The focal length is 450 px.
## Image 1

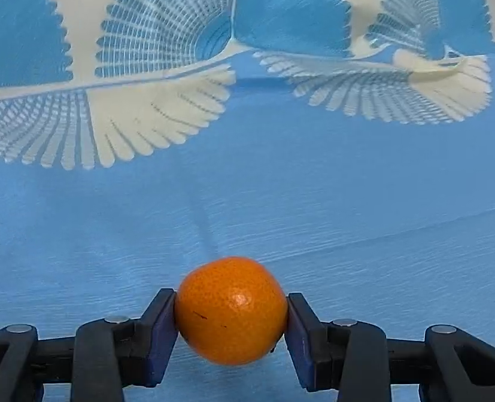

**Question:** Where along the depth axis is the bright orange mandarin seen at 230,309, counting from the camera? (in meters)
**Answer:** Depth: 0.116 m.

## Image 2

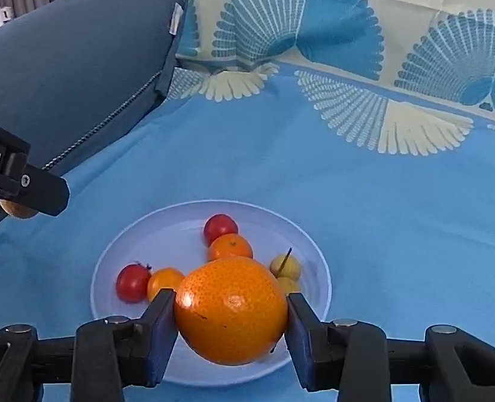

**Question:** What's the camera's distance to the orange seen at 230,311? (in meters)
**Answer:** That's 0.116 m.

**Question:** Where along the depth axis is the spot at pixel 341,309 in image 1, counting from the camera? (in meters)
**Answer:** It's roughly 0.198 m from the lens.

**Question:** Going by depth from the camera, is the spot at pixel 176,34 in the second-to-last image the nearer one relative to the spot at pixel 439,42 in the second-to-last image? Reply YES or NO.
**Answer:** YES.

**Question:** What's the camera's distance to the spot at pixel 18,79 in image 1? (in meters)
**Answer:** 0.375 m or so.

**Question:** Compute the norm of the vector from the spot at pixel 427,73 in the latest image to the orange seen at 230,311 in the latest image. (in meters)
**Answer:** 0.573 m

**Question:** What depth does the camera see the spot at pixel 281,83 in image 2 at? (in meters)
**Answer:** Somewhere near 0.607 m.

